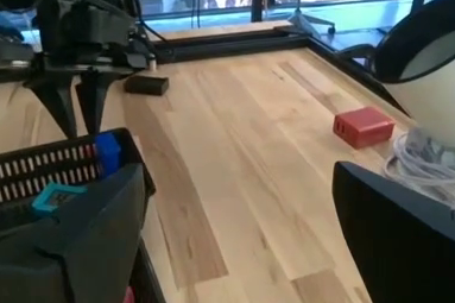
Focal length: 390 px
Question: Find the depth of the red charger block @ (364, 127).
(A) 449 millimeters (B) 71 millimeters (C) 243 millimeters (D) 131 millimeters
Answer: A

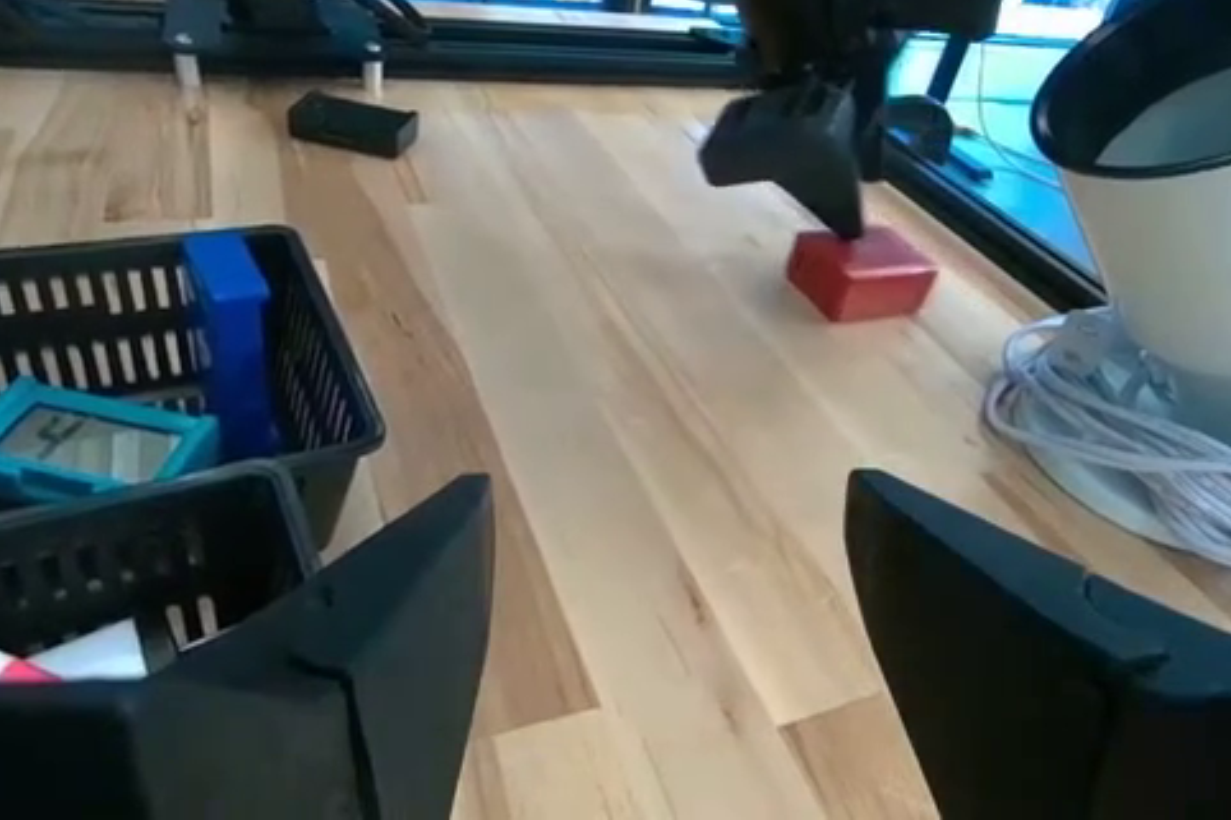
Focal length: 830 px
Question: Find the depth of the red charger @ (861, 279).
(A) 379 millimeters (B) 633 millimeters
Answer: A

